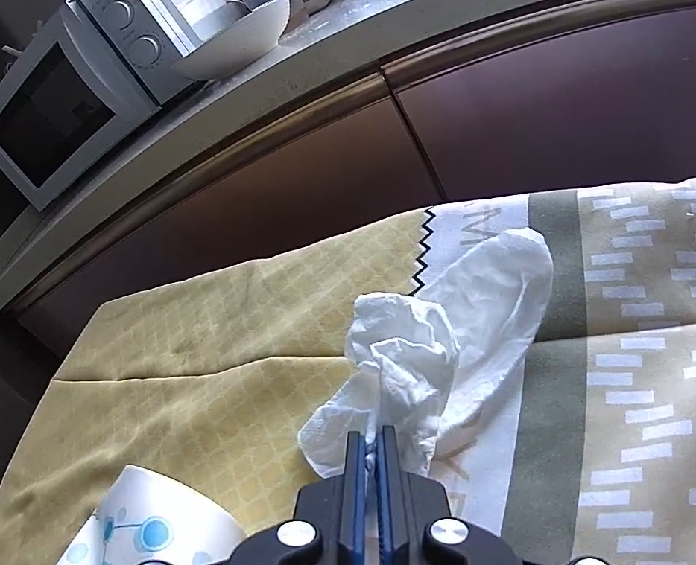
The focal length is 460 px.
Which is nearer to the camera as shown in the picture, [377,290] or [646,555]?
[646,555]

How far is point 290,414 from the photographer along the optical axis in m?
0.19

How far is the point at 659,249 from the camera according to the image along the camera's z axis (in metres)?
0.14

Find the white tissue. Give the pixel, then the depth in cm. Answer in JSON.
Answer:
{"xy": [437, 354], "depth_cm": 13.6}

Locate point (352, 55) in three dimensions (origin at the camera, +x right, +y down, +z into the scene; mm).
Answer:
(3, -206, 378)

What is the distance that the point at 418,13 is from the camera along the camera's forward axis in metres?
0.35

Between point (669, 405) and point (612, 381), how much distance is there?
2.2 cm

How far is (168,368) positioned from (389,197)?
29.1cm

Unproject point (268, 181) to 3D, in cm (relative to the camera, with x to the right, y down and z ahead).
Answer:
(-8.3, -10.7, 46.8)

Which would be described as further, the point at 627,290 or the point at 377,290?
the point at 377,290

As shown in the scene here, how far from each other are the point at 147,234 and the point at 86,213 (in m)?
0.09

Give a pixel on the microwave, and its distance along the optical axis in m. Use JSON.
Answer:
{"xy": [64, 116], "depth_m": 0.615}

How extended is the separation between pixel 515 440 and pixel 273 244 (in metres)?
0.42

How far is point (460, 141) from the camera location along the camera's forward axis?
0.42 metres

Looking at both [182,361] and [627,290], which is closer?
[627,290]

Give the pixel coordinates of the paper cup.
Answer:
[138, 551]

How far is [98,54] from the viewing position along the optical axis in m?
0.54

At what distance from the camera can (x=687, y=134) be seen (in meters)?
0.37

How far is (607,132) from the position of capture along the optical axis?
38.8 centimetres

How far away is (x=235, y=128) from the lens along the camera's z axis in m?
0.43
